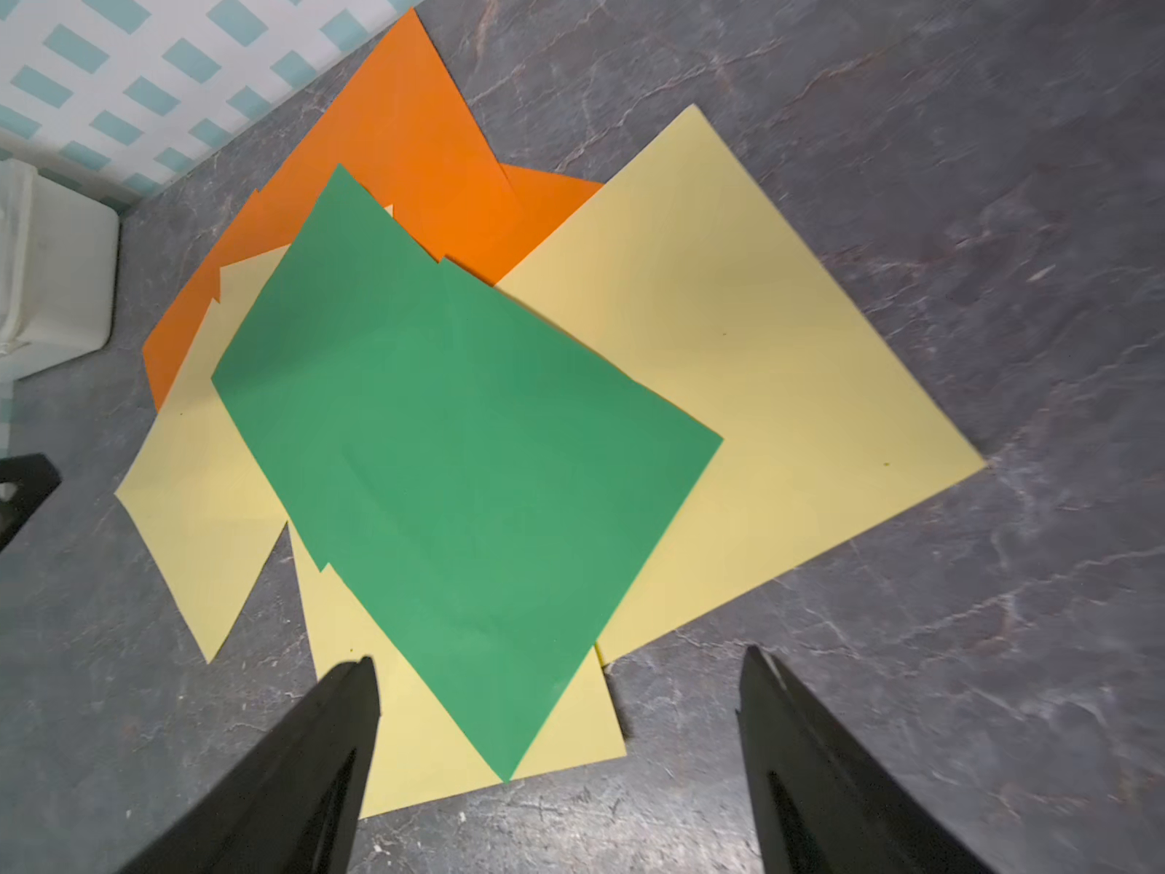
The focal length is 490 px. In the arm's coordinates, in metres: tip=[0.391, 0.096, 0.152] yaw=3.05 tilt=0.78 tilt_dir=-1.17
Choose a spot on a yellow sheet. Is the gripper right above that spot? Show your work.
Yellow sheet: at (678, 277)
Where the gripper would land: (681, 611)
Error right in the picture: about 0.007 m
Error up in the picture: about 0.142 m
Picture right, in the arm's axes = (cos(yaw), sin(yaw)) = (cos(3.05), sin(3.05)) = (-0.996, 0.091)
Picture up, in the arm's axes = (-sin(yaw), cos(yaw)) = (-0.091, -0.996)
Move = error right * picture right + error up * picture up = 0.007 * (-0.996, 0.091) + 0.142 * (-0.091, -0.996) = (-0.020, -0.141) m
New position = tip + move = (0.391, 0.096) + (-0.020, -0.141) = (0.371, -0.045) m
Distance to move = sqrt((-0.020)^2 + (-0.141)^2) = 0.142 m
Lined up (within 0.02 m)? 0.142 >= 0.02, so no
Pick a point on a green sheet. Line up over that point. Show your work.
Green sheet: at (480, 471)
Where the gripper would land: (681, 611)
Error right in the picture: about -0.106 m
Error up in the picture: about 0.062 m
Picture right, in the arm's axes = (cos(yaw), sin(yaw)) = (cos(3.05), sin(3.05)) = (-0.996, 0.091)
Picture up, in the arm's axes = (-sin(yaw), cos(yaw)) = (-0.091, -0.996)
Move = error right * picture right + error up * picture up = -0.106 * (-0.996, 0.091) + 0.062 * (-0.091, -0.996) = (0.100, -0.071) m
New position = tip + move = (0.391, 0.096) + (0.100, -0.071) = (0.491, 0.025) m
Distance to move = sqrt(0.100^2 + (-0.071)^2) = 0.123 m
Lined up before the move (within 0.02 m)? 0.123 >= 0.02, so no
